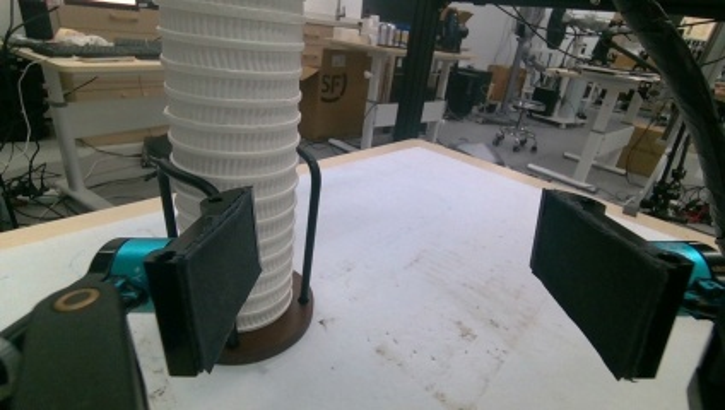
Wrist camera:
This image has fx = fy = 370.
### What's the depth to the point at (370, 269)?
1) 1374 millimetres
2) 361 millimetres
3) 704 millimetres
2

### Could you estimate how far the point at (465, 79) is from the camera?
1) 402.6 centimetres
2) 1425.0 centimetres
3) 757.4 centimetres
1

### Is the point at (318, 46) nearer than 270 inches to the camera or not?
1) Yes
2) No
1

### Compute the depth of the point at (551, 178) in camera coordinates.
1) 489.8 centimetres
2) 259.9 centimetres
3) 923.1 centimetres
2

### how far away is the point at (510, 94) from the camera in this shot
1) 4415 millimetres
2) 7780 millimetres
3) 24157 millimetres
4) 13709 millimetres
1

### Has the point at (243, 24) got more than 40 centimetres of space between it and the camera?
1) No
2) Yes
1

